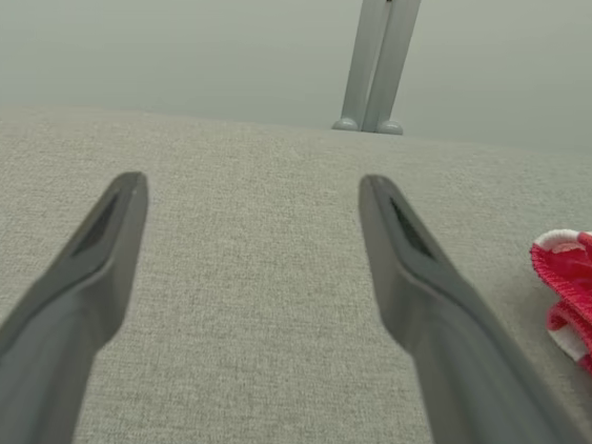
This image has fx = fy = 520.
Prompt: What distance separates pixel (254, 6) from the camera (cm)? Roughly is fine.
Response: Pixel (254, 6) sits about 67 cm away.

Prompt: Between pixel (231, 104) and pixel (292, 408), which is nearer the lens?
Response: That would be pixel (292, 408).

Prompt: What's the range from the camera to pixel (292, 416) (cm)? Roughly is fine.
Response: 22 cm or so.

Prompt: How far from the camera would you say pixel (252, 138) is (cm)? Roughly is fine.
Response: 42 cm, roughly.

